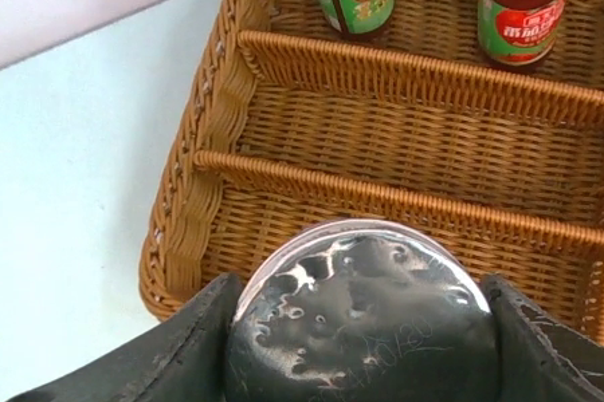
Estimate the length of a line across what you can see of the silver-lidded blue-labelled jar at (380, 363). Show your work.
True size ≈ 5.4 cm
Edge pixels: (226, 363), (498, 363)
Size in pixels = 498 − 226 = 272 px
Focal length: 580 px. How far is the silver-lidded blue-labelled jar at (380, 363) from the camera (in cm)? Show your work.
Distance = focal length × true size ÷ size in pixels = 580 × 5.4 ÷ 272 = 11.5 cm
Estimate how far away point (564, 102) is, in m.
0.353
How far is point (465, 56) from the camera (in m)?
0.412
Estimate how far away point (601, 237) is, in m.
0.318
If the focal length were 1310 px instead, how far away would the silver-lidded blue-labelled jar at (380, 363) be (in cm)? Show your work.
Distance = focal length × true size ÷ size in pixels = 1310 × 5.4 ÷ 272 = 26.0 cm
